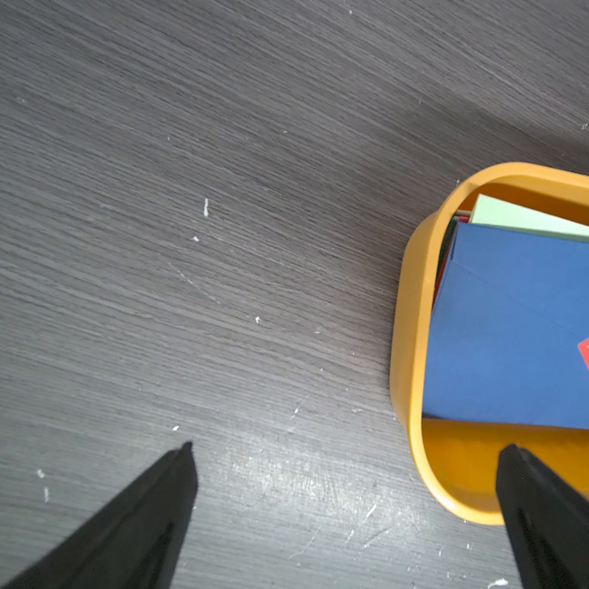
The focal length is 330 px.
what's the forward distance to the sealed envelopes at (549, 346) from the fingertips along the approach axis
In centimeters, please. 8.2
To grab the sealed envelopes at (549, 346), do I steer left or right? right
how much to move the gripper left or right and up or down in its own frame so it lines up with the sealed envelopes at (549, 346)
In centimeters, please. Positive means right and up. [11.4, -2.0]
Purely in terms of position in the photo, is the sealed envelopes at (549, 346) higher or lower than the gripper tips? higher
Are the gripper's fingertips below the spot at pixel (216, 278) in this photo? yes
